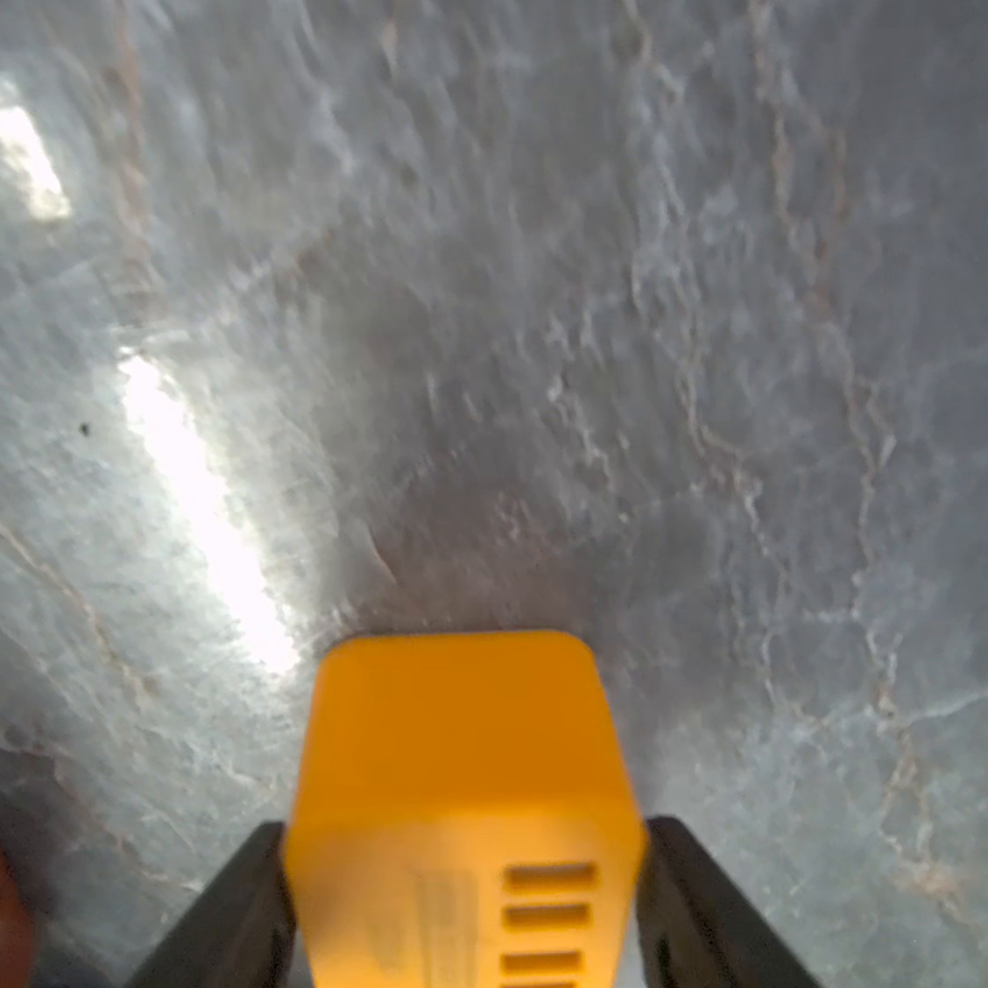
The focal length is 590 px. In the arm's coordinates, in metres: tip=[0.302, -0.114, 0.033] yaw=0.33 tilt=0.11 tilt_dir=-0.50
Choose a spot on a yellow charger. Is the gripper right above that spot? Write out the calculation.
Yellow charger: at (463, 834)
Going straight down, the gripper lands at: (455, 852)
Offset right in the image ≈ 0.000 m
Offset up in the image ≈ 0.019 m
Image right, in the arm's axes = (cos(yaw), sin(yaw)) = (cos(0.33), sin(0.33)) = (0.946, 0.324)
Image up, in the arm's axes = (-sin(yaw), cos(yaw)) = (-0.324, 0.946)
Move = offset right × image right + offset up × image up = 0.000 × (0.946, 0.324) + 0.019 × (-0.324, 0.946) = (-0.006, 0.018) m
Target = tip + move = (0.302, -0.114) + (-0.006, 0.018) = (0.296, -0.096) m
Length of the move = √((-0.006)² + 0.018²) = 0.019 m
Lined up (within 0.02 m)? 0.019 < 0.02, so yes
